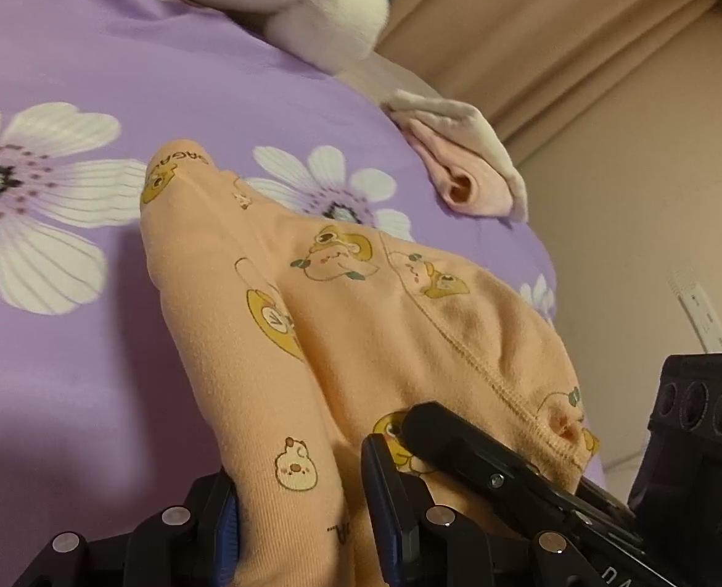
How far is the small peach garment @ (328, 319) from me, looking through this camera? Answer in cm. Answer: It's 15.5 cm away.
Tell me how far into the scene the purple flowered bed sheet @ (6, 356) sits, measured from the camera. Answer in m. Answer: Estimated at 0.114 m.
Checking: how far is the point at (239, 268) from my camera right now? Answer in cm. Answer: 12.8 cm.
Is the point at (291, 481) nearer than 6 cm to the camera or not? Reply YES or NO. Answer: NO
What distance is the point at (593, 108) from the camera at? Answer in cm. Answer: That's 129.5 cm.
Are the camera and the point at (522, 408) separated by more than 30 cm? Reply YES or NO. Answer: NO
